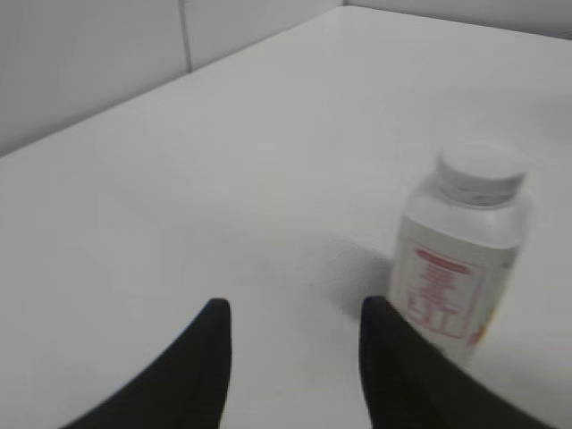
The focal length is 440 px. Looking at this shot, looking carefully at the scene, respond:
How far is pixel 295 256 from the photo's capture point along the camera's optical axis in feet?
1.06

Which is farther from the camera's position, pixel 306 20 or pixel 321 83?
pixel 306 20

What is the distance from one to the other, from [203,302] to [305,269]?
0.244 feet

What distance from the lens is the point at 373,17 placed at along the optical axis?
2.460 ft

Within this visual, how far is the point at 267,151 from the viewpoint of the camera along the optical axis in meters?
0.44

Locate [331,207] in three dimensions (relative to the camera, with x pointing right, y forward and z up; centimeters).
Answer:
(3.8, 36.6, -0.7)

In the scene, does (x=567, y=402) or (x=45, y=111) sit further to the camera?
(x=45, y=111)

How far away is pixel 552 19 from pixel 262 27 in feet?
1.49

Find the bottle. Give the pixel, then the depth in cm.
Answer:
[460, 259], 20.8 cm

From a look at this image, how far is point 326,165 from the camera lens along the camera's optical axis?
412 millimetres

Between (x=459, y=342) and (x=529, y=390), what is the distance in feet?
0.16

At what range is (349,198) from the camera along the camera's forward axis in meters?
0.37

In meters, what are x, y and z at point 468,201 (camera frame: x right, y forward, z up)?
(0.083, 0.202, -0.001)

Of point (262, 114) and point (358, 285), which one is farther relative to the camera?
point (262, 114)

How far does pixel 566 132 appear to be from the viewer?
440 mm

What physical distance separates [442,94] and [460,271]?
0.36 metres

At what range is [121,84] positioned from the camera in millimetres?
551

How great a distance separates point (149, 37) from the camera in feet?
1.83
